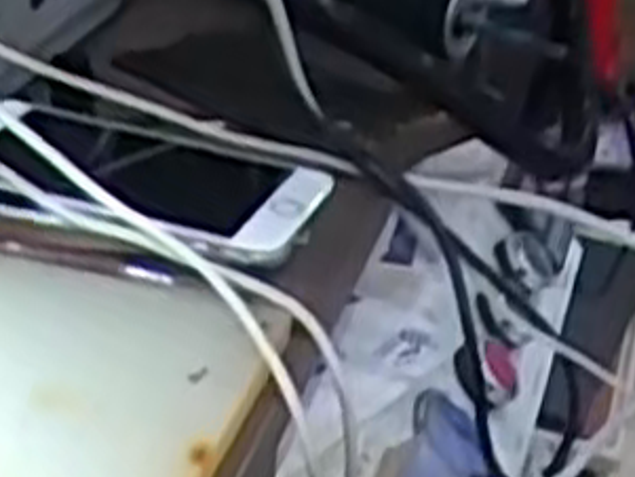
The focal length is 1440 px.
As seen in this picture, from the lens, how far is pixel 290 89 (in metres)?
0.53

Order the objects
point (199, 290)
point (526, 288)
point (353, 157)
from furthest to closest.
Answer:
1. point (526, 288)
2. point (353, 157)
3. point (199, 290)

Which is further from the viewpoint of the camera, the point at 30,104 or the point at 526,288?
the point at 526,288

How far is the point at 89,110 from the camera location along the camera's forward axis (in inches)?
20.33

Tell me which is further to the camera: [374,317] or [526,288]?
[526,288]

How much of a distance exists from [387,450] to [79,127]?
16.2 centimetres

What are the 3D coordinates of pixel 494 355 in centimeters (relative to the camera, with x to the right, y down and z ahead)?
(7.1, 4.8, 59.0)

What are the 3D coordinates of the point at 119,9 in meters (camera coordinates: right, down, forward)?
(-0.091, -0.105, 0.663)

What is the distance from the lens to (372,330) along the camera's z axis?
54.9 cm

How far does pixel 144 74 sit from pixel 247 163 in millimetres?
104

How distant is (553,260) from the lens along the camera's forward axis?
2.287 feet

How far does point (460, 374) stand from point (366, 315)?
4.5cm

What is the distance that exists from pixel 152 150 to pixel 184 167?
0.01 metres

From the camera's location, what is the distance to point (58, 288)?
0.44 m

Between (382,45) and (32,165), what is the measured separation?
203 mm

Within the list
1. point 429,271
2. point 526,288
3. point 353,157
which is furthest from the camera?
point 526,288

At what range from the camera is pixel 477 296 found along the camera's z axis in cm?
58.1

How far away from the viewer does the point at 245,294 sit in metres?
0.43

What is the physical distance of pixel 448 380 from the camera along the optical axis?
562mm

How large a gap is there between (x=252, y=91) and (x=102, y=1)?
12.2 cm

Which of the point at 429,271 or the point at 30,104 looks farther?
the point at 429,271

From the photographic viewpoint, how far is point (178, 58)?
0.60m

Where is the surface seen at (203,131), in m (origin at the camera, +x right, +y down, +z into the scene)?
(-0.040, -0.038, 0.508)
